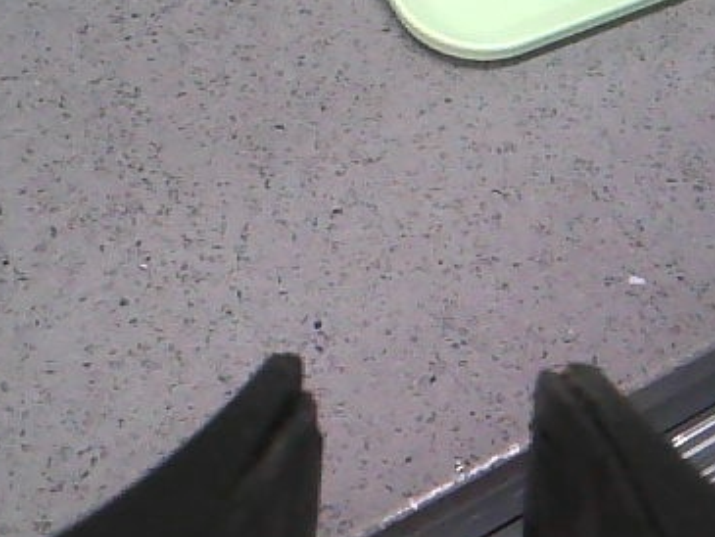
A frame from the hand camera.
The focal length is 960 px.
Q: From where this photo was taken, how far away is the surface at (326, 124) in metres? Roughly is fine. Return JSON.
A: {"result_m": 0.34}
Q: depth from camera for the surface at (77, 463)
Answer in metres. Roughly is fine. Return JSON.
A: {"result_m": 0.28}
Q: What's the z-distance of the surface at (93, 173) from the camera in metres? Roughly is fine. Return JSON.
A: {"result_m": 0.33}
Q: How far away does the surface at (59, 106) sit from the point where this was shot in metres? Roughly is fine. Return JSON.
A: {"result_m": 0.34}
